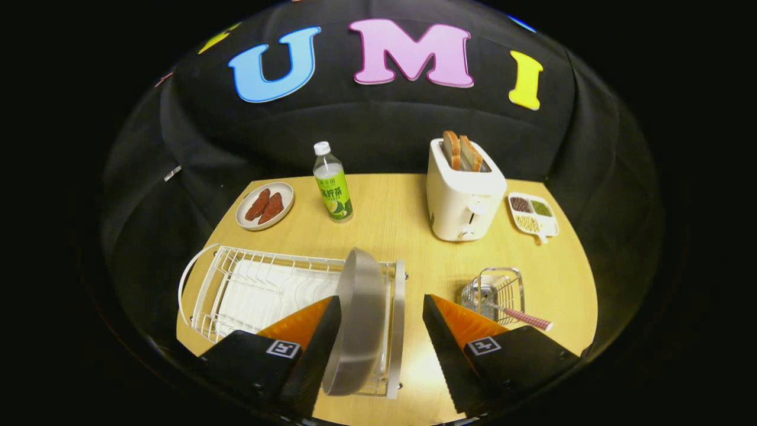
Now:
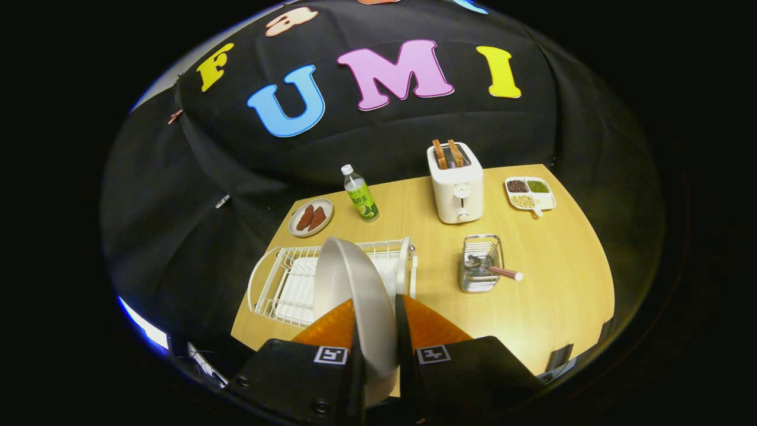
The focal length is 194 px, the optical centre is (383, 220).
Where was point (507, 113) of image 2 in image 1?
[518, 122]
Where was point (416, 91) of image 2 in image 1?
[430, 74]
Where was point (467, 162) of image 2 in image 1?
[485, 168]
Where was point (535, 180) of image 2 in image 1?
[538, 201]
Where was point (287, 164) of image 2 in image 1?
[250, 137]
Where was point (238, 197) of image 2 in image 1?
[189, 170]
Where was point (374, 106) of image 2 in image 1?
[374, 81]
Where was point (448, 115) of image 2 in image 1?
[456, 109]
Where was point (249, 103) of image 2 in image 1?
[231, 63]
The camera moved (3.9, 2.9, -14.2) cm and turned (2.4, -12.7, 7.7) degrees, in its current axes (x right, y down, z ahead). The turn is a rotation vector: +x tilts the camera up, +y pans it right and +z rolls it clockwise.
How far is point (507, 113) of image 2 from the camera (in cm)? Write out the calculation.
Match in image 1: (518, 122)
Lens distortion: too large to triangulate
Depth: about 52.8 cm
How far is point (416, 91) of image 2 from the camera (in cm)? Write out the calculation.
Match in image 1: (430, 74)
Lens distortion: too large to triangulate
Depth: about 50.2 cm
